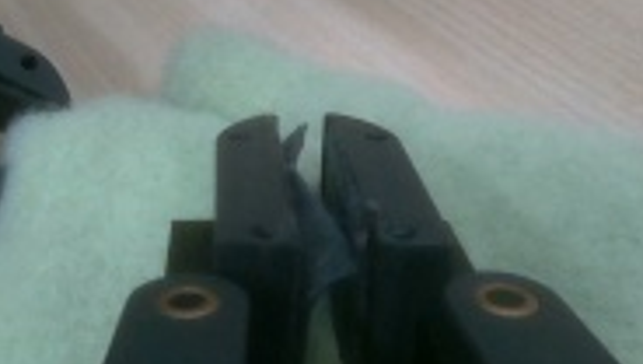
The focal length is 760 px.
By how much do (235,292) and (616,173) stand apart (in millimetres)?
77

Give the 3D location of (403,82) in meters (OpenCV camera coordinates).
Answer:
(0.016, -0.020, 0.152)

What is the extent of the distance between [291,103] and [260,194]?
54 mm

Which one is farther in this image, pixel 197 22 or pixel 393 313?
pixel 197 22

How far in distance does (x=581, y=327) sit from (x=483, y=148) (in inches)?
2.16

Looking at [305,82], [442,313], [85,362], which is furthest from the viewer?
[305,82]

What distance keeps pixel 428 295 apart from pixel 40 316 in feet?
0.182

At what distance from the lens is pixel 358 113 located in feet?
0.439

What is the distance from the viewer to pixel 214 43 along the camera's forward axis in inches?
6.34

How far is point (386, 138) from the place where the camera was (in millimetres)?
100

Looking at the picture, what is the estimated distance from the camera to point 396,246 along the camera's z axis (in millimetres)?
76

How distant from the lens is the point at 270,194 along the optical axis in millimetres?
86

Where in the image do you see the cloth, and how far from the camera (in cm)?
(539, 215), 11.2 cm

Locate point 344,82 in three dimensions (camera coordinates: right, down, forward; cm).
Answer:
(0.4, -2.0, 15.0)

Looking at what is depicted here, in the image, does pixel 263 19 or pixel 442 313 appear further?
pixel 263 19

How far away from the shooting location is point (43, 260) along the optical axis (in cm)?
10.6

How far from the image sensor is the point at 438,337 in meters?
0.073

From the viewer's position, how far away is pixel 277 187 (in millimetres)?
87
